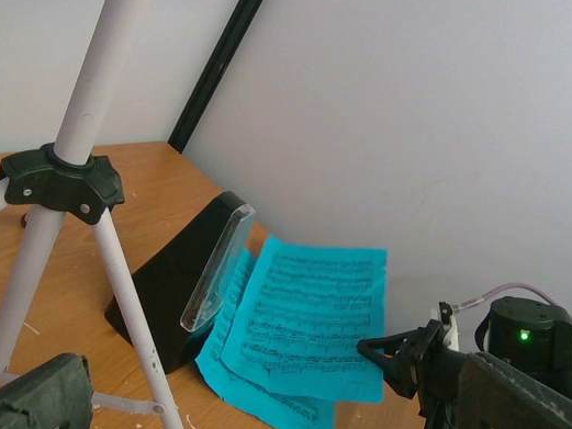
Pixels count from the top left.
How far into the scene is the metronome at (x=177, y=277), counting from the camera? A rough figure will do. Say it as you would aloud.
Four hundred thirty-four millimetres
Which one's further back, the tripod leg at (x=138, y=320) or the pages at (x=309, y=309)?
The pages
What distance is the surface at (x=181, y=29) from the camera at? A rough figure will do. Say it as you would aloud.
Seven hundred thirty-nine millimetres
